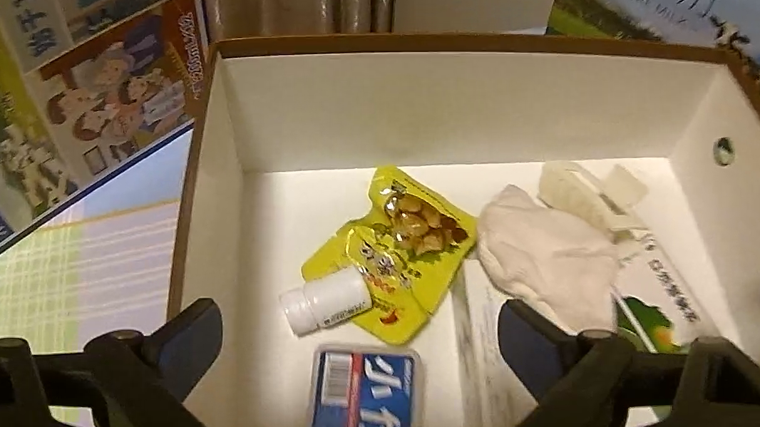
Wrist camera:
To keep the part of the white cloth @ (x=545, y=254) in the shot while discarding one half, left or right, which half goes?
Left
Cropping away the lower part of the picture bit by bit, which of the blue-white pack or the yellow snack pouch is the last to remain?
The yellow snack pouch
